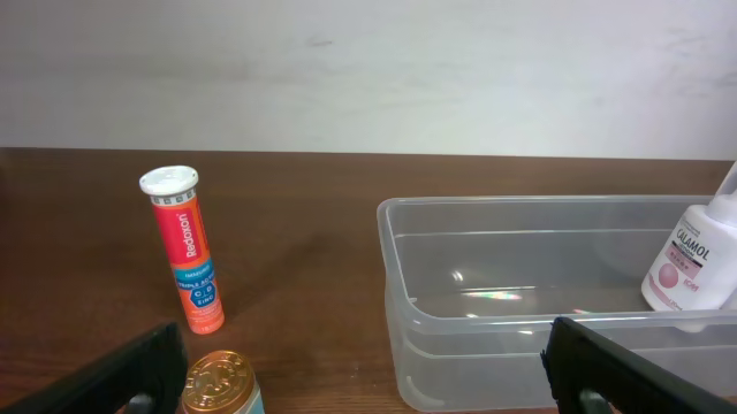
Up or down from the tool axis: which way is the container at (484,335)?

It's down in the gripper's frame.

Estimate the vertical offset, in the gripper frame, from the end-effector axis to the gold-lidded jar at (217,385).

Move the gripper 0.109 m down.

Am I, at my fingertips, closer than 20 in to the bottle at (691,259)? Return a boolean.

true

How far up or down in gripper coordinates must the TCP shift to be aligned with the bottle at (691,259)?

Move the gripper 0.092 m down.

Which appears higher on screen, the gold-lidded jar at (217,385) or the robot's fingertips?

In the picture, the robot's fingertips appear higher than the gold-lidded jar at (217,385).

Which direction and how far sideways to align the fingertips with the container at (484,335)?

My estimate is 0.065 m to the right.

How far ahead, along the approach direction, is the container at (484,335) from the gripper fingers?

0.085 m or so.

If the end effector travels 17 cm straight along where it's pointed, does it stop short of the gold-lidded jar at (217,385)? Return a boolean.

false

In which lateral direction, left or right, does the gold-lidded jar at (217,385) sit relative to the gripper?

Pretty sure it's left.

